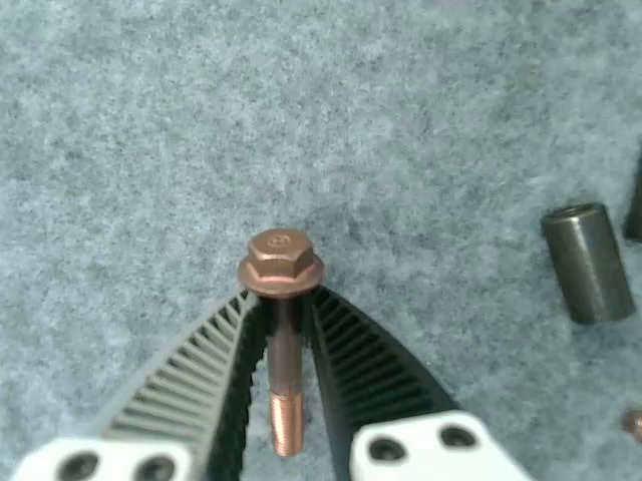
Q1. How far from the camera would you say the copper bolt located at [283, 266] is (inches)?
A1. Estimated at 4.4 inches.

Q2. Checking: how far is the loose black sleeve located at [588, 263] from my camera right now (inches)?
A2. About 5.3 inches from the camera.

Q3. what is distance between the loose black sleeve located at [588, 263] and the copper bolt located at [283, 266]
I need it in inches.
A3. Close to 3.6 inches.

Q4. Report the longest visible dimension of the loose black sleeve located at [588, 263]. I need it in inches.
A4. About 1.4 inches, I think.

